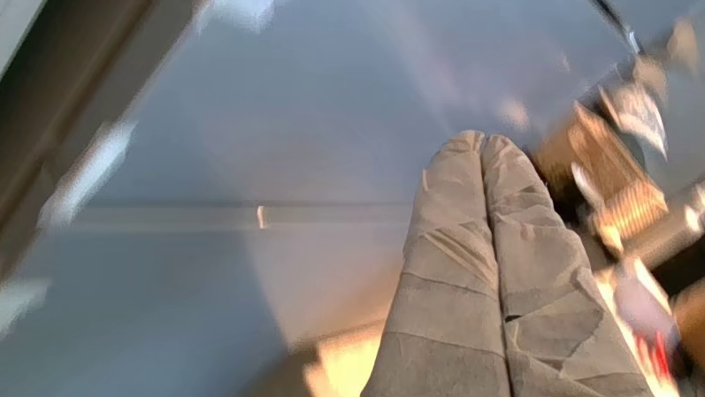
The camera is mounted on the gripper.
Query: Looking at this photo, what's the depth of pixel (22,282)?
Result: 20.6 inches.
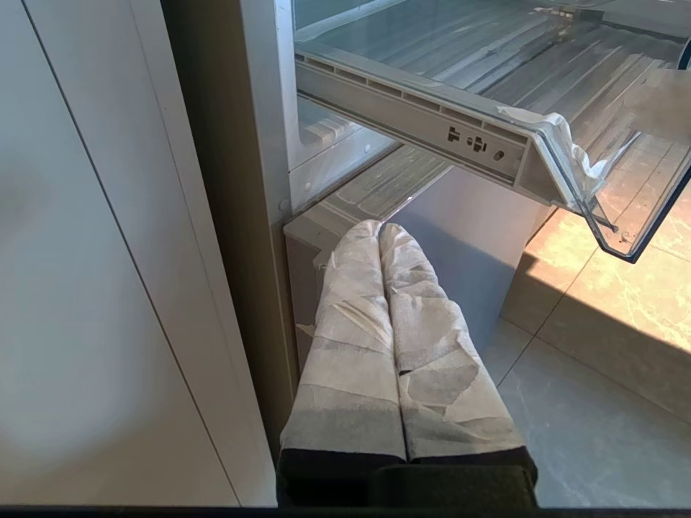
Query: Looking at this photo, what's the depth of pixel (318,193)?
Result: 16.7 inches.
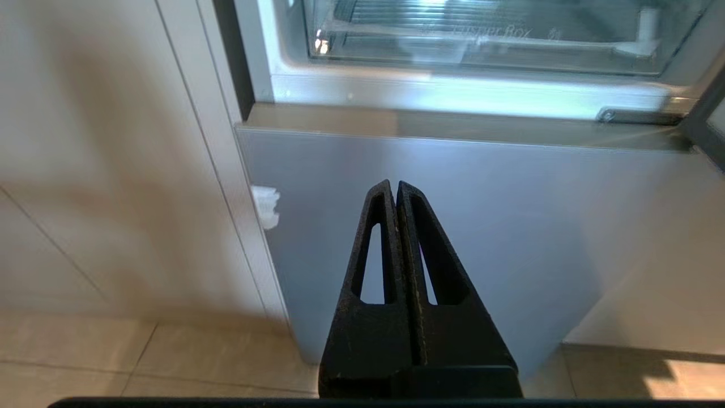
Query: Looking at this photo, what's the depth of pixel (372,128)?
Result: 18.8 inches.
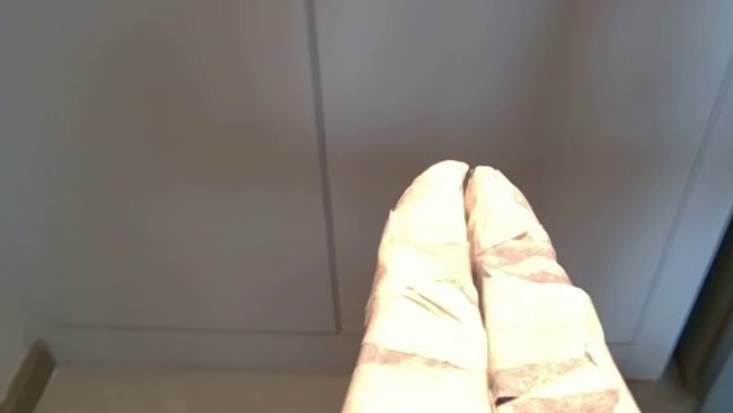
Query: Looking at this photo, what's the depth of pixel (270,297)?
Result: 43.9 inches.
